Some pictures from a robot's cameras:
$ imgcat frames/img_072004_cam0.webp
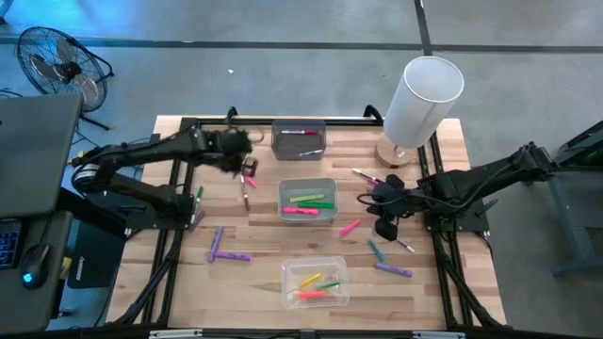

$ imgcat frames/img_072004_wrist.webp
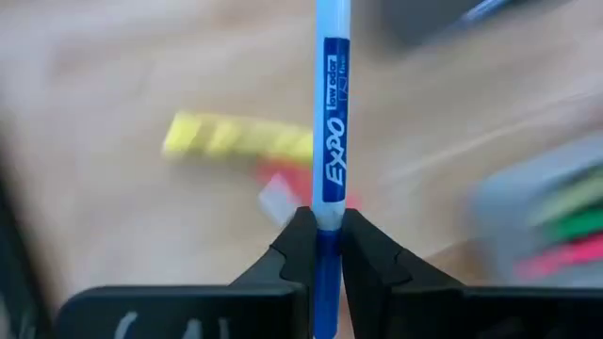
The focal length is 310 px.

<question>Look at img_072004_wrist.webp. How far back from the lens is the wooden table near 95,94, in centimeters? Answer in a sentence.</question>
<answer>From where the picture was taken, the wooden table near 95,94 is about 22.8 cm away.</answer>
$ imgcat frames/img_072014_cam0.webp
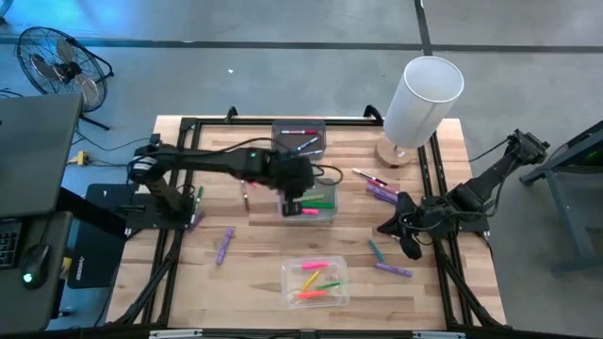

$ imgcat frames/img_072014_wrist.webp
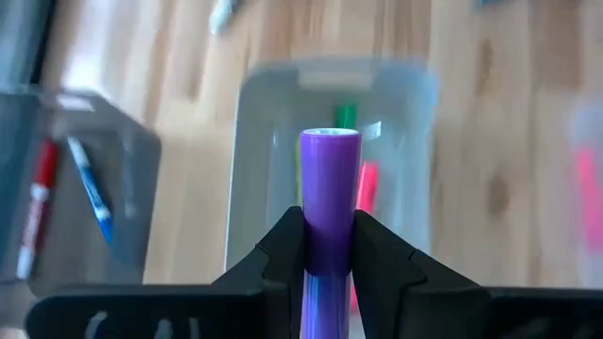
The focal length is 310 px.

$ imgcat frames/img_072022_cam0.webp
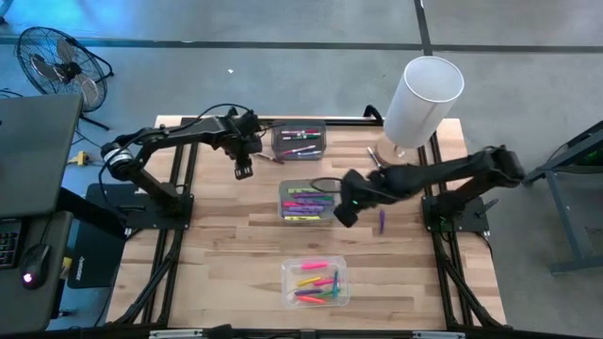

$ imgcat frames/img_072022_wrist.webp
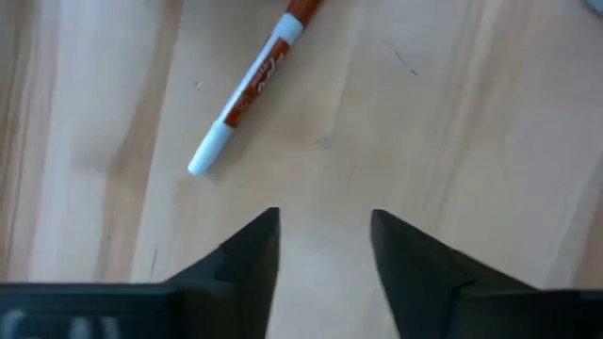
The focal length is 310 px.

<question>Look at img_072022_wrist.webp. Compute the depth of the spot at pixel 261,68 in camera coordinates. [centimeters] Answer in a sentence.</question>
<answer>In camera coordinates, the spot at pixel 261,68 has a depth of 14.9 cm.</answer>
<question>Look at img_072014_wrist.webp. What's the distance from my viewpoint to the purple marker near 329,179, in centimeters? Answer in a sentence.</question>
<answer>Looking through the camera, the purple marker near 329,179 is about 8.2 cm away.</answer>
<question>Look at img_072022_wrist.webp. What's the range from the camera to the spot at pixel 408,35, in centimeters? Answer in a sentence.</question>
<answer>Relative to the camera, the spot at pixel 408,35 sits at a depth of 14.7 cm.</answer>
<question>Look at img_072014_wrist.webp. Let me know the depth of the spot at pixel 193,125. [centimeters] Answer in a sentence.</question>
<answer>In camera coordinates, the spot at pixel 193,125 has a depth of 30.7 cm.</answer>
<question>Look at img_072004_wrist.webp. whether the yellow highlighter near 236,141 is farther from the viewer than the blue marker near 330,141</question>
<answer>yes</answer>
